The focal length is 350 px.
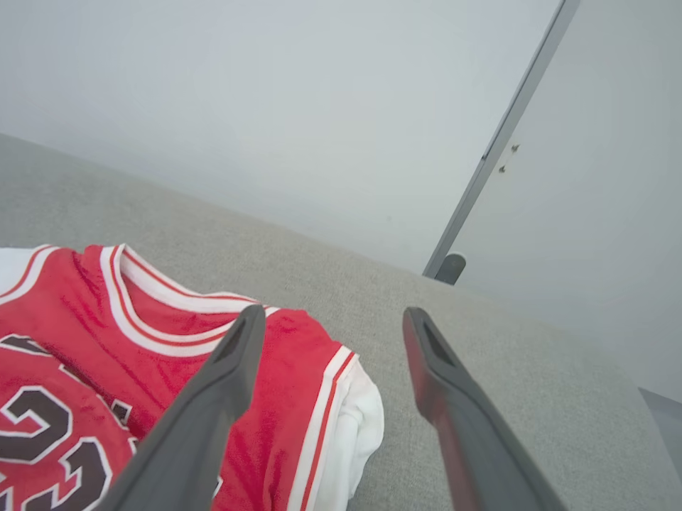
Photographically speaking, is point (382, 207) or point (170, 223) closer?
point (170, 223)

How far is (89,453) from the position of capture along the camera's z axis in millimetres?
180

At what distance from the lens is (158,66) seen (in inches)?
22.55

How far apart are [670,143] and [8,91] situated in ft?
3.897

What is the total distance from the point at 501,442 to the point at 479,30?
0.522 meters

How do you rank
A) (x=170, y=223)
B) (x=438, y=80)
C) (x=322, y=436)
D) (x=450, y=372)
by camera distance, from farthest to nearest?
(x=438, y=80) → (x=170, y=223) → (x=322, y=436) → (x=450, y=372)

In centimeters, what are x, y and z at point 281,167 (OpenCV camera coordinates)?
(-10.6, -15.6, 62.4)

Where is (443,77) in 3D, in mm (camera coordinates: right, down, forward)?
(142, -247, 487)

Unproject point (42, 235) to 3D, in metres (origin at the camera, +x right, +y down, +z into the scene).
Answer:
(-0.295, -0.019, 0.330)

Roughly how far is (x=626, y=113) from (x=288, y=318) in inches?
22.57

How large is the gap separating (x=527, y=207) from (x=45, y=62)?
36.75 inches

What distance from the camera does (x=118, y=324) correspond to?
26.4 cm

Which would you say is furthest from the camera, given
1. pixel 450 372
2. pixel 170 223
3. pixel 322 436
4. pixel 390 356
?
pixel 170 223

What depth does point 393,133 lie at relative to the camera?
54.5cm

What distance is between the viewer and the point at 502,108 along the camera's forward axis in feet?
1.620

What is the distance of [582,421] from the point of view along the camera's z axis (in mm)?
329

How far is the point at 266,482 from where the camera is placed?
0.682ft

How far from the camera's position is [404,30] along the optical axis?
46.5 centimetres

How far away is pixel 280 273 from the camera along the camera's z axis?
0.367 m

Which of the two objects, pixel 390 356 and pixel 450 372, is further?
pixel 390 356

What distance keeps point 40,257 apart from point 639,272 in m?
0.877

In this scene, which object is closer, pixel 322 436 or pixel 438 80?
pixel 322 436

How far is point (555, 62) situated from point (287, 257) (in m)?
0.469
